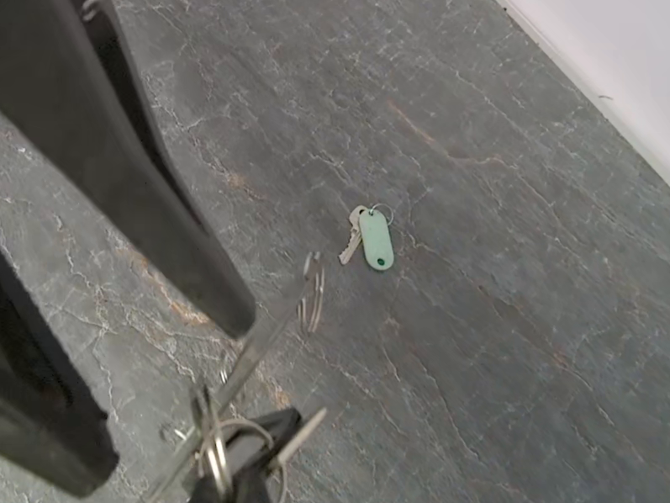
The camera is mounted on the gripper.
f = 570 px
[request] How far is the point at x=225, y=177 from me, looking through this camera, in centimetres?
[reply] 45.1 centimetres from the camera.
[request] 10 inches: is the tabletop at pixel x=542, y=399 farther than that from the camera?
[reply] Yes.
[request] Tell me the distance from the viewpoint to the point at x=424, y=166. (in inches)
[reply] Approximately 20.1 inches.
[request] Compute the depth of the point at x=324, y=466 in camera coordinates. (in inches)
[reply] Around 15.1 inches.
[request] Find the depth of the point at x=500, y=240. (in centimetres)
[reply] About 49.8 centimetres from the camera.
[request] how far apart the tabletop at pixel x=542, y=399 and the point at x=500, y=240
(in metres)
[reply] Looks like 0.117 metres.
